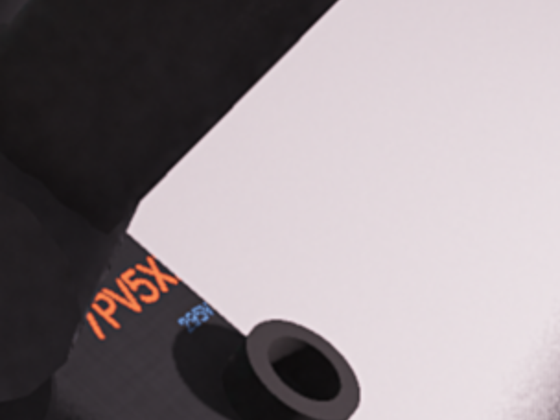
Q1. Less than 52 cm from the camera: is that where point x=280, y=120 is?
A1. Nope

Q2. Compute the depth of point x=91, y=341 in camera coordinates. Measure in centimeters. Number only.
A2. 65.8

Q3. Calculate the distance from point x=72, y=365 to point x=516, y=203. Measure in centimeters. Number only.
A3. 32.8

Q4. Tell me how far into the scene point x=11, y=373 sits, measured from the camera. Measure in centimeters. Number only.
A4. 50.1

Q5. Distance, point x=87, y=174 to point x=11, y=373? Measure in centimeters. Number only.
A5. 6.4

